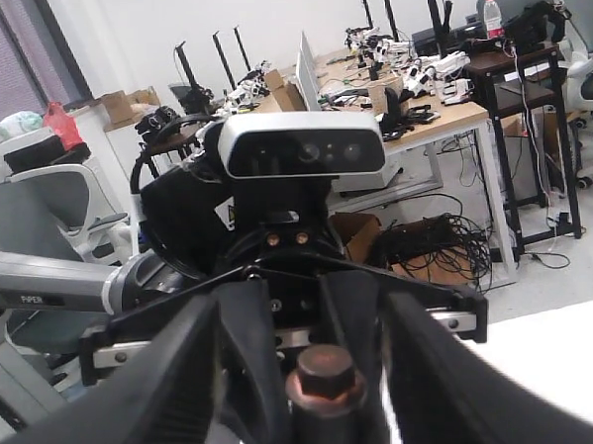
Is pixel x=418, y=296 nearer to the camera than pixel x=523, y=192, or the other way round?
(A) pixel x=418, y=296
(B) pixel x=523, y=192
A

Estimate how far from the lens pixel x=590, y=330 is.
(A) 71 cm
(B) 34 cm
A

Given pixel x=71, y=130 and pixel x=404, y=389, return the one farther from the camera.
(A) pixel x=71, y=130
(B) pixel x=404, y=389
A

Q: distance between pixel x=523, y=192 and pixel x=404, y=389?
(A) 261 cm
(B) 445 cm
A

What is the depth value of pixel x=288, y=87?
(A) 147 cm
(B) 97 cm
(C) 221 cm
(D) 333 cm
C

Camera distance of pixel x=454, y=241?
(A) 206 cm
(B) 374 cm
A

